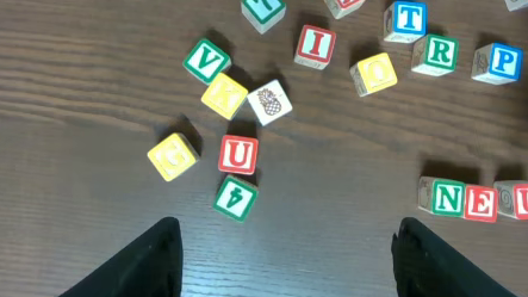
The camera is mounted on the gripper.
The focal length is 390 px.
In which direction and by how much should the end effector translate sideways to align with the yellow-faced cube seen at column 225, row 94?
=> Probably 5.1 centimetres to the left.
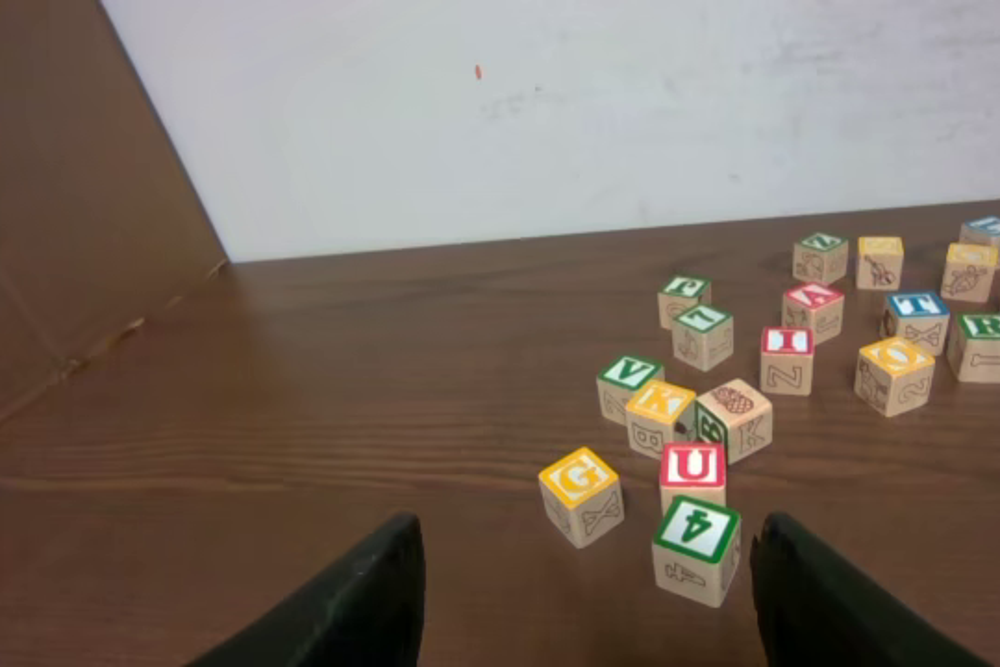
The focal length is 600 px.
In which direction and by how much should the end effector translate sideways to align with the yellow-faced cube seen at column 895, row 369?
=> Probably 17.0 centimetres to the right.
